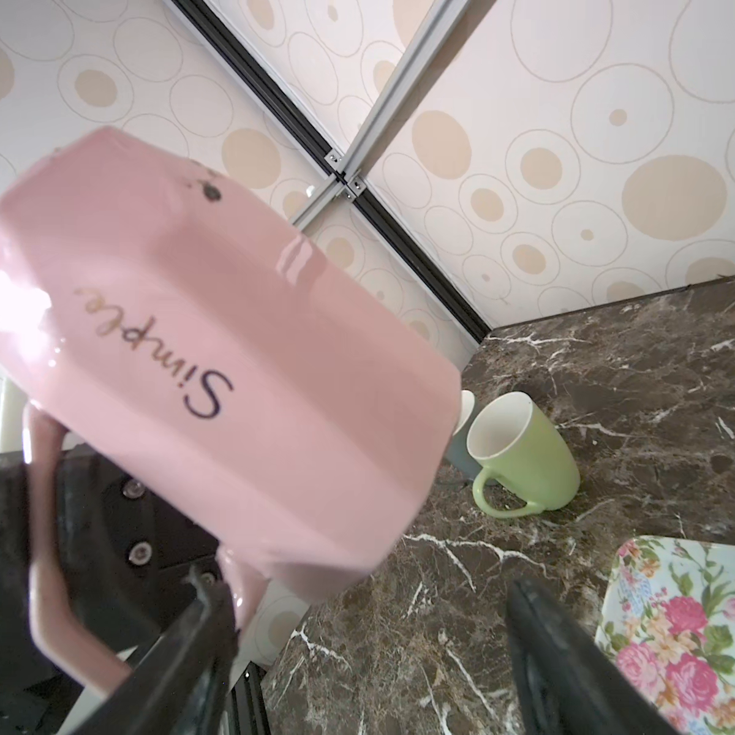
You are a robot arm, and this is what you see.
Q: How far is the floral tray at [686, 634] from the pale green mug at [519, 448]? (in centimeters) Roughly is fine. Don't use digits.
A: seventeen centimetres
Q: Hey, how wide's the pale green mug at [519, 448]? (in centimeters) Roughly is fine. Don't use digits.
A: nine centimetres
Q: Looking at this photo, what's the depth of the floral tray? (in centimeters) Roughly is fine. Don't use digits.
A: twenty-eight centimetres
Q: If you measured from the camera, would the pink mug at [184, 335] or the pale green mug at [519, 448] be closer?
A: the pink mug
